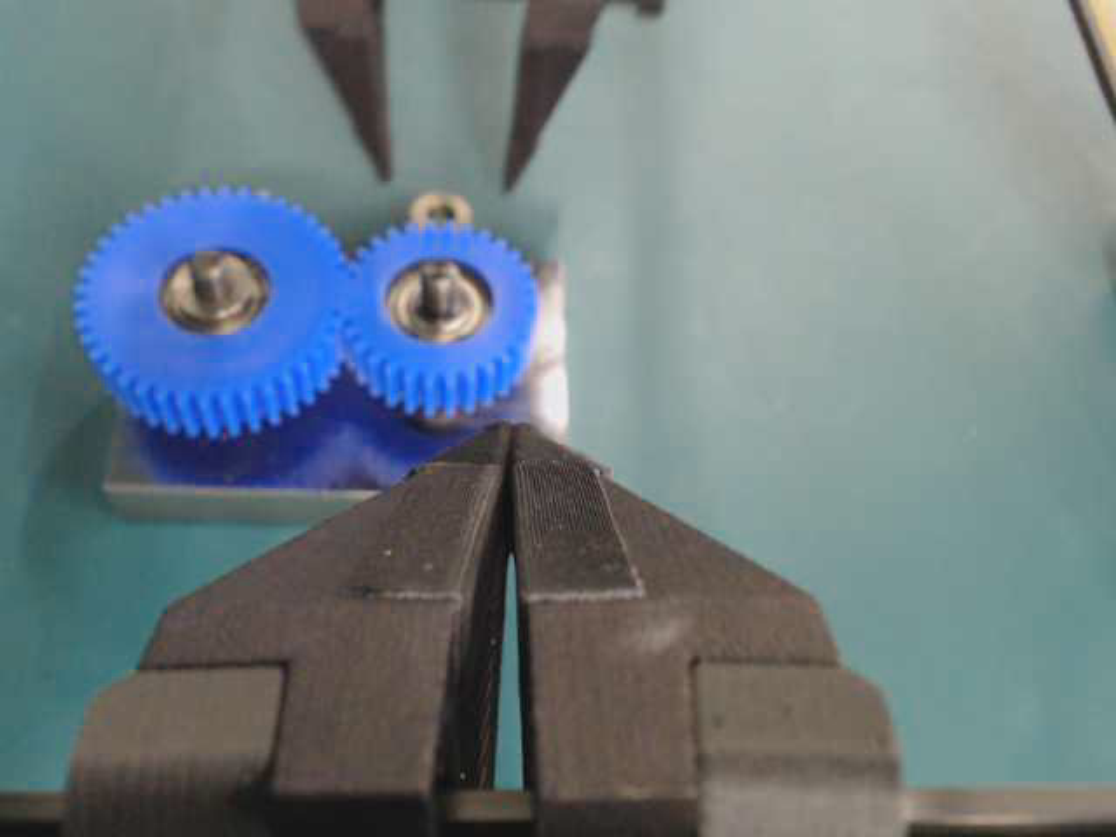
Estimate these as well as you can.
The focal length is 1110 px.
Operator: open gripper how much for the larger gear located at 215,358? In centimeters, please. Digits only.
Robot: 8.2
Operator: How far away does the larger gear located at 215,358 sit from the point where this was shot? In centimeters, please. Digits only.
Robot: 33.8
